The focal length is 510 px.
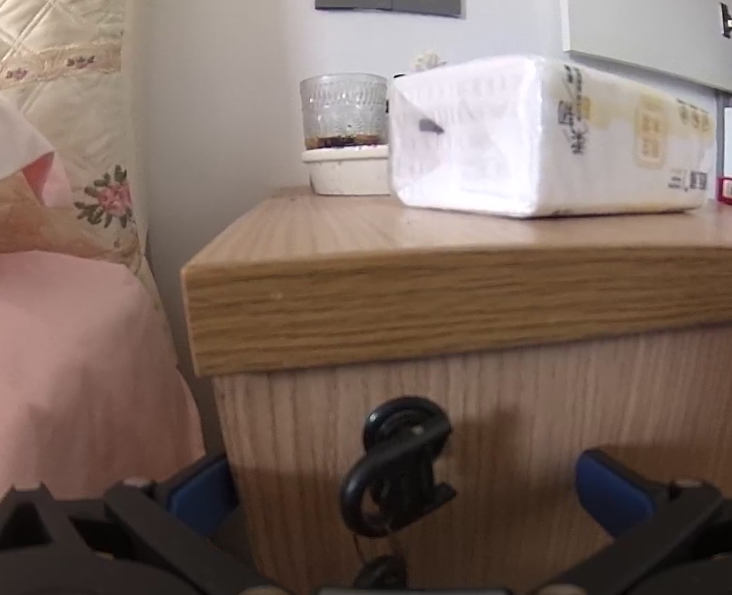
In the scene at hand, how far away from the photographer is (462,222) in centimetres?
15.6

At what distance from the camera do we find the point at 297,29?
1.647 feet

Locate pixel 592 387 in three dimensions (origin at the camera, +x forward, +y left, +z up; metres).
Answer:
(0.135, -0.065, -0.026)

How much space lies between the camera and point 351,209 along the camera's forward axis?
20.6 centimetres

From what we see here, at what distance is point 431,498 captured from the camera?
0.386 ft

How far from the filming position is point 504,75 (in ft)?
0.49

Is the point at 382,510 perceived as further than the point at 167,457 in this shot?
No

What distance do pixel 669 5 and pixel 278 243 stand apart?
0.76 meters

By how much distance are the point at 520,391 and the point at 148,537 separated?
10.0 centimetres

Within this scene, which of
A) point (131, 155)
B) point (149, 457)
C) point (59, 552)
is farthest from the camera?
point (131, 155)

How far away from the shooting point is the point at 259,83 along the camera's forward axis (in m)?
0.51

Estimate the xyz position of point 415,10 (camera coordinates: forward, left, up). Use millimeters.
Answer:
(521, -49, 335)

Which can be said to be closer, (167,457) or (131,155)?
(167,457)

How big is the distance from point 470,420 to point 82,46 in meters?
0.42

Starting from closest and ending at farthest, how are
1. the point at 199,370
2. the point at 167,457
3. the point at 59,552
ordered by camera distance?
the point at 59,552, the point at 199,370, the point at 167,457

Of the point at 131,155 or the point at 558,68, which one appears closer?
the point at 558,68

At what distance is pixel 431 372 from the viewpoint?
12.4cm

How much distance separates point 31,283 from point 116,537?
0.23 meters

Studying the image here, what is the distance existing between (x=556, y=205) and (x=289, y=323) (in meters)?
0.10

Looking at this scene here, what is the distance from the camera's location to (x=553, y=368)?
0.429 ft

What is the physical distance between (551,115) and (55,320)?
0.24m

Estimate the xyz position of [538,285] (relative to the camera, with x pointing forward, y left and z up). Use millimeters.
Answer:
(114, -40, 3)

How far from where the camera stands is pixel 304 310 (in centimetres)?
10.8
